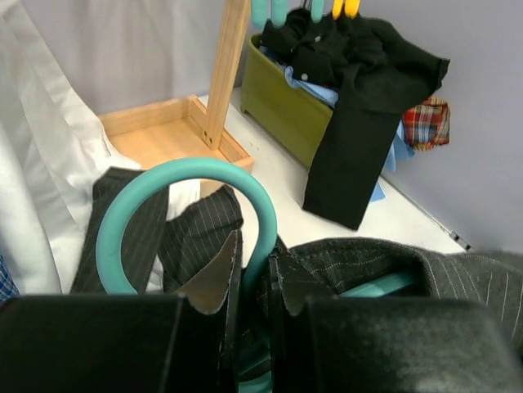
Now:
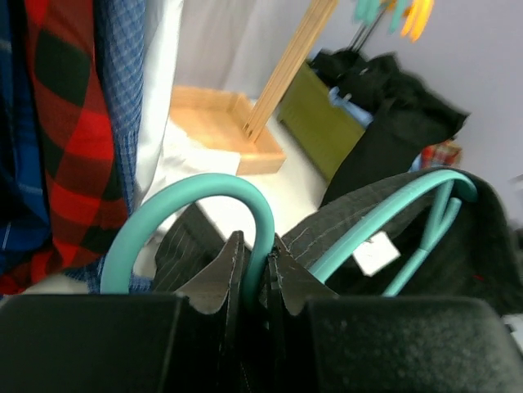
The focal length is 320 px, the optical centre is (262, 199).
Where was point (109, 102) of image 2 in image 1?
out of view
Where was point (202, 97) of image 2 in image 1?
[148, 115]
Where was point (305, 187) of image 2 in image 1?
[284, 185]
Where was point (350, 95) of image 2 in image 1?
[305, 75]
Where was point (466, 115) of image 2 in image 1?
[447, 60]
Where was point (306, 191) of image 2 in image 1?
[286, 187]
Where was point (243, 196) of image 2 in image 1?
moved
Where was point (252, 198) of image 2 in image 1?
moved
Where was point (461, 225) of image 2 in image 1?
hidden
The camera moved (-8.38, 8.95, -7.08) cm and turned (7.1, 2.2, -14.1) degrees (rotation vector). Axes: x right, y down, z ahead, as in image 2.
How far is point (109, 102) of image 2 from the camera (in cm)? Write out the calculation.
Match in image 1: out of view, so can't triangulate
Estimated depth ~ 25.1 cm
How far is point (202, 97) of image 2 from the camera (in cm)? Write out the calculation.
Match in image 1: (148, 115)
Lens distortion: small
With the camera's turn undone = (148, 115) rotated by (-7.1, -2.2, 14.1) degrees = (157, 129)
Disparity in x = 157 - 202 = -45 px
Pixels from centre = 157 - 262 = -105 px
Depth = (focal length * move right - pixels from centre * move ahead) / disparity = (320 * (-8.38) - (-105) * (-7.08)) / (-45) = (-2681.6 - 743.4) / (-45) = -3425 / (-45) = 76.1 cm
